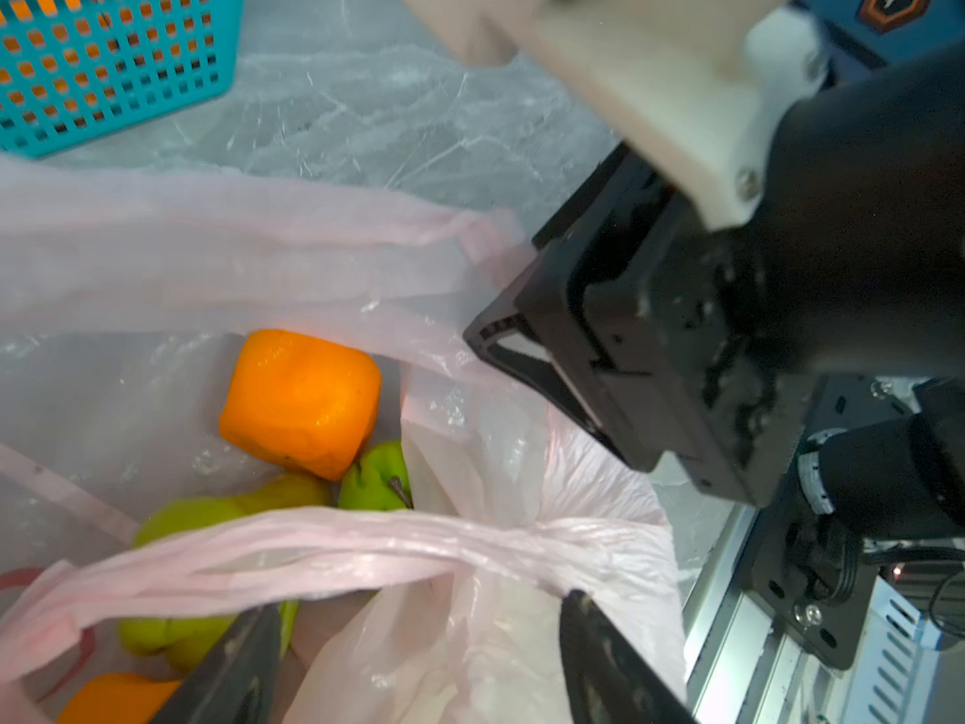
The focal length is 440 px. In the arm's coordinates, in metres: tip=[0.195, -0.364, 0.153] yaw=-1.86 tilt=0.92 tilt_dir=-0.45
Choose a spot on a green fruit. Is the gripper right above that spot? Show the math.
Green fruit: pixel (374, 485)
Going straight down, the gripper lands at: (361, 602)
Offset right in the image ≈ -0.002 m
Offset up in the image ≈ 0.042 m
Image right, in the arm's axes = (cos(yaw), sin(yaw)) = (cos(-1.86), sin(-1.86)) = (-0.285, -0.958)
Image up, in the arm's axes = (-sin(yaw), cos(yaw)) = (0.958, -0.285)
Move = offset right × image right + offset up × image up = -0.002 × (-0.285, -0.958) + 0.042 × (0.958, -0.285) = (0.041, -0.010) m
Goal = tip + move = (0.195, -0.364) + (0.041, -0.010) = (0.236, -0.374) m
Length of the move = √(0.041² + (-0.010)²) = 0.042 m
Lined up (within 0.02 m)? 0.042 ≥ 0.02, so no
